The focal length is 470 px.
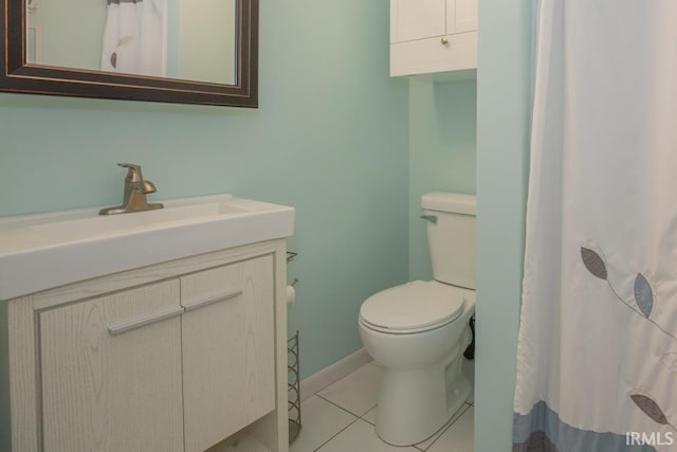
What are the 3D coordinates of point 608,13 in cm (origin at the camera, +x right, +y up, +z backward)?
(66, 52, -114)

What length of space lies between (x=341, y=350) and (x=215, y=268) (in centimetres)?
114

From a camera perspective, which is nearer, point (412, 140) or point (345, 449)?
point (345, 449)

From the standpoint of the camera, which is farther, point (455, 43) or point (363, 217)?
point (363, 217)

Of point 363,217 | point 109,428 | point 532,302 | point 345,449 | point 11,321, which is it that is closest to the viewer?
point 11,321

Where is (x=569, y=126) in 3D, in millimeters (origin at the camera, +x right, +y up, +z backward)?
(611, 263, -1230)

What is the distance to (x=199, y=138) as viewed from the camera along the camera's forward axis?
1.59 metres

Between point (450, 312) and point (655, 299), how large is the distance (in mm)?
717

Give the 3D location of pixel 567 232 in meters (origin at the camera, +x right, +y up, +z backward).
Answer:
(0.62, -0.02, -1.25)

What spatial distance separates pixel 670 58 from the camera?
105 cm

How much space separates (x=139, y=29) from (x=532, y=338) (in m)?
1.47

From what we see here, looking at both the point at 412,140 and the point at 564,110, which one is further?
the point at 412,140

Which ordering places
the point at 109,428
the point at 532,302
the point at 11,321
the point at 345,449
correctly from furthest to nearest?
the point at 345,449, the point at 532,302, the point at 109,428, the point at 11,321

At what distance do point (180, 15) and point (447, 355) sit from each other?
1.59m

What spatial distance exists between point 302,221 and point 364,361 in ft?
2.84

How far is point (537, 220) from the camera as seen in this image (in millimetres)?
1271

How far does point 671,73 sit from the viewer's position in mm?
1052

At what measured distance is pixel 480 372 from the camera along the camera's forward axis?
147 cm

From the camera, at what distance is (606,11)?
1.14 m

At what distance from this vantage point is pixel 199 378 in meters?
1.27

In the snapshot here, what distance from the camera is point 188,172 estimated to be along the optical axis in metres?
1.57

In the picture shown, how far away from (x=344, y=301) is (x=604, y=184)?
1306mm

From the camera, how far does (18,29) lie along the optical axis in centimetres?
111
